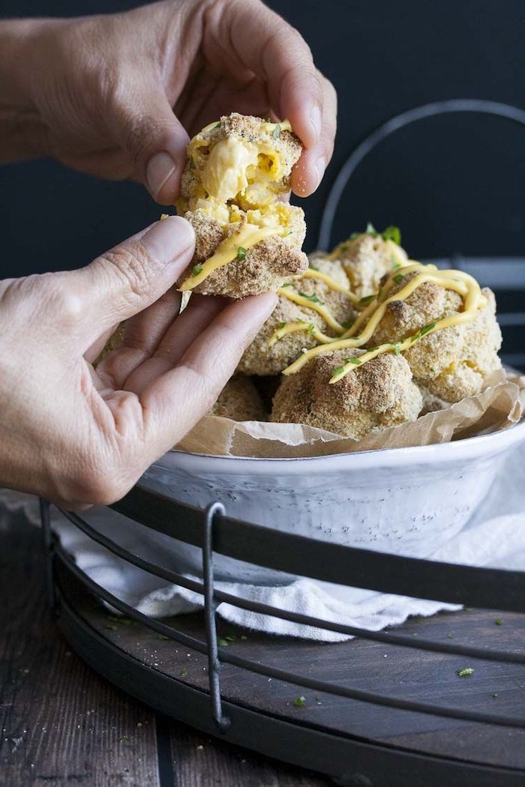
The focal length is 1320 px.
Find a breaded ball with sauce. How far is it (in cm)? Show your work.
Pixel: (349, 395)
Opposite edges: (273, 399), (419, 392)
Size in pixels = √((419 - 273)² + (399 - 392)²) = 146 px
Physical size ≈ 5.8 cm
Distance = focal length × physical size / size in pixels = 1320 × 5.8 / 146 = 52.4 cm
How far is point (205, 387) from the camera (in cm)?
48.3
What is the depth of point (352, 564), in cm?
41.5
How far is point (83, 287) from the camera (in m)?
0.45
